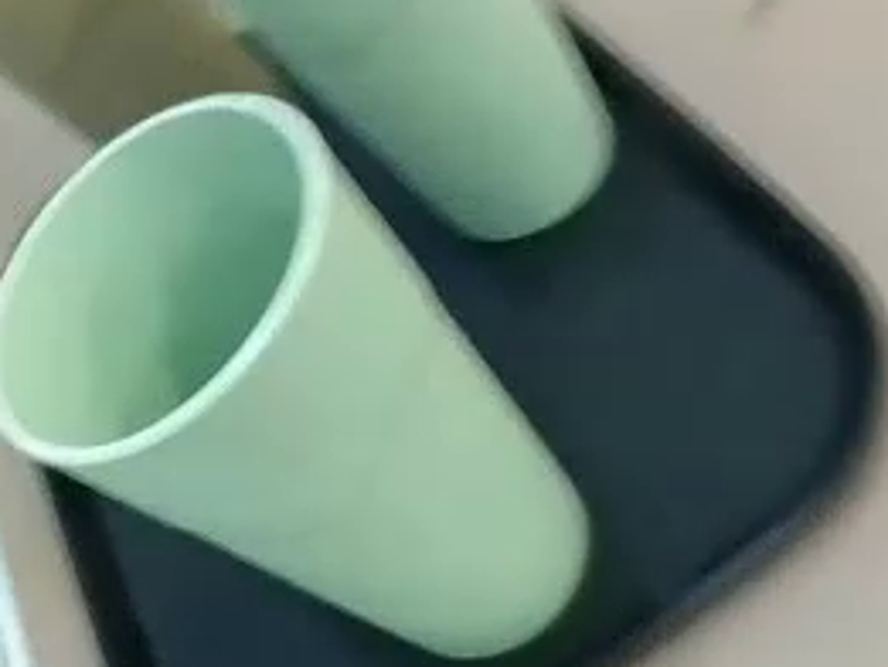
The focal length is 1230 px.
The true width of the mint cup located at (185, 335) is 7.5 cm.
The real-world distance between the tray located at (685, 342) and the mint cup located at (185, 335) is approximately 14.8 cm.
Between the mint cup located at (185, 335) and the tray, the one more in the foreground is the mint cup.
